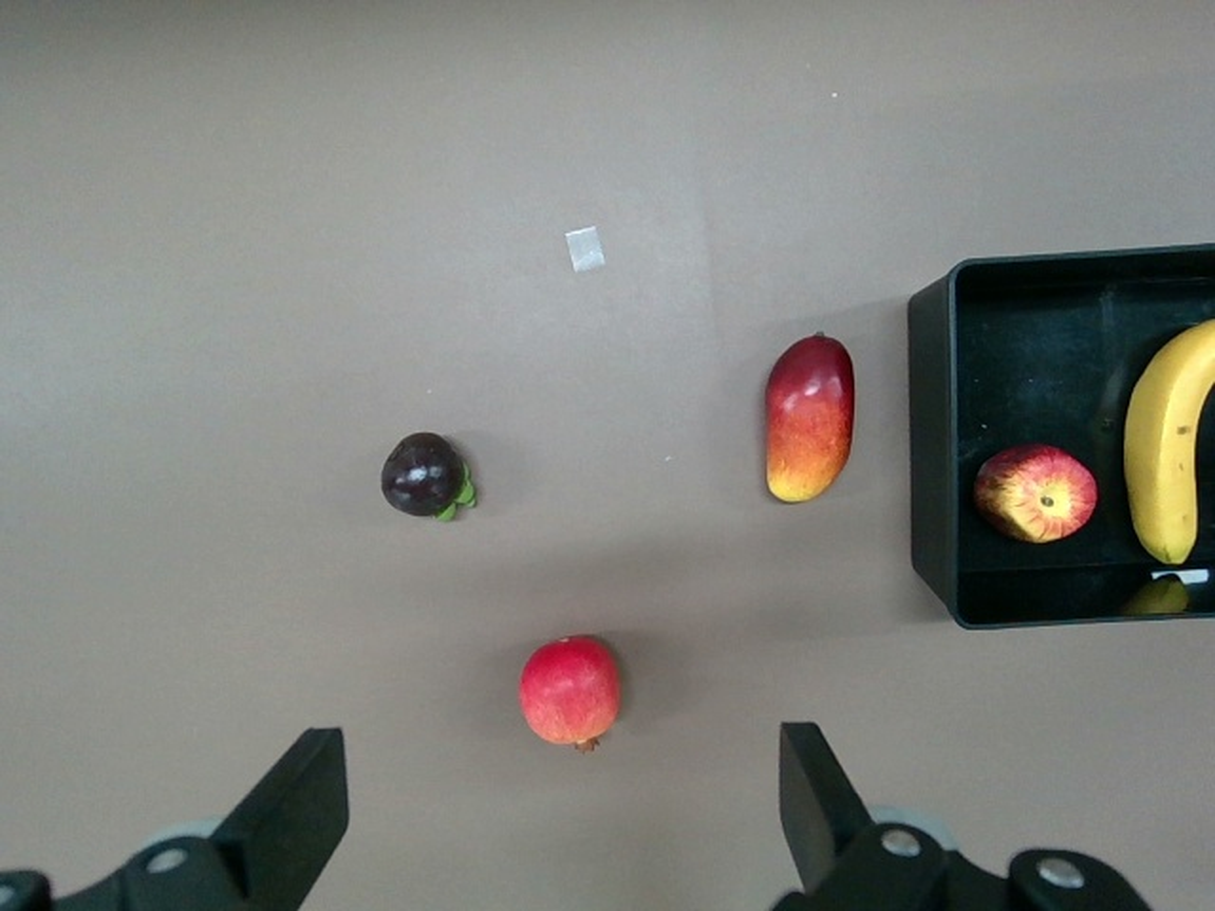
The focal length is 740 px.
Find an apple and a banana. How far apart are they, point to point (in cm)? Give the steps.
Apple: pixel (1033, 494), depth ≈ 50.6 cm
Banana: pixel (1170, 443), depth ≈ 52.4 cm
Difference across the image ≈ 11.5 cm
Depth difference = 52.4 - 50.6 = 1.8 cm
Distance = sqrt(difference across the image^2 + depth difference^2) = sqrt(11.5^2 + 1.8^2) = 11.6 cm
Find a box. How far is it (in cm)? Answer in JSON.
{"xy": [931, 456], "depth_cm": 51.5}
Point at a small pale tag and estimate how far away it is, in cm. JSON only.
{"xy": [585, 249], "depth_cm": 55.4}
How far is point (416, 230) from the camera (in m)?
0.56
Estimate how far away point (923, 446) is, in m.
0.54
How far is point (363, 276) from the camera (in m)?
0.56
